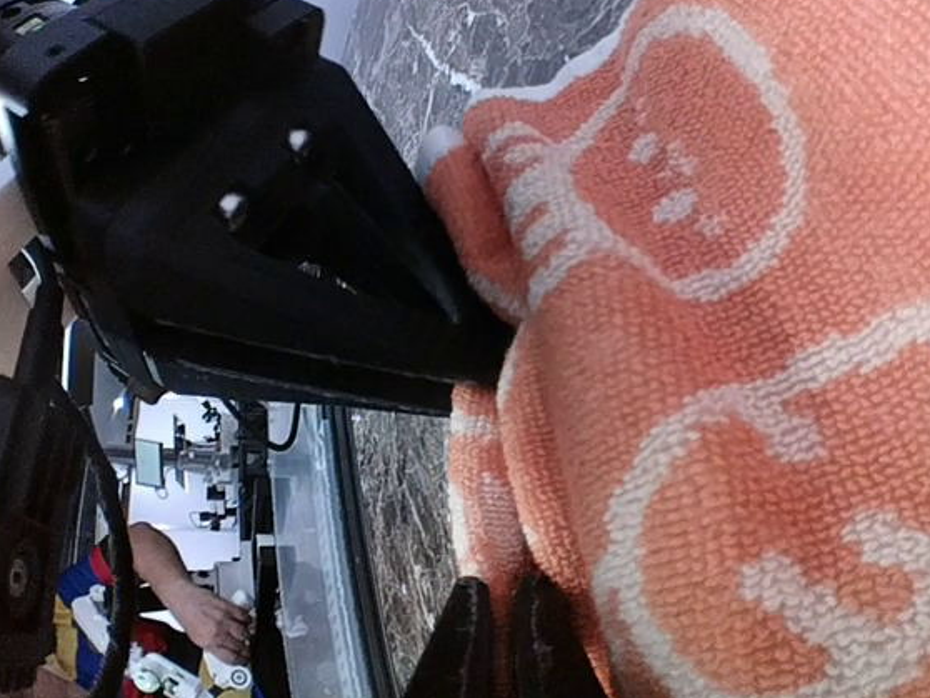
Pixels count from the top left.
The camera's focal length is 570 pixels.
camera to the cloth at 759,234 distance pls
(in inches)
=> roughly 2.5 in
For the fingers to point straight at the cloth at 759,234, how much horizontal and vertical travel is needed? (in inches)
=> right by 1.2 in, then up by 2.7 in
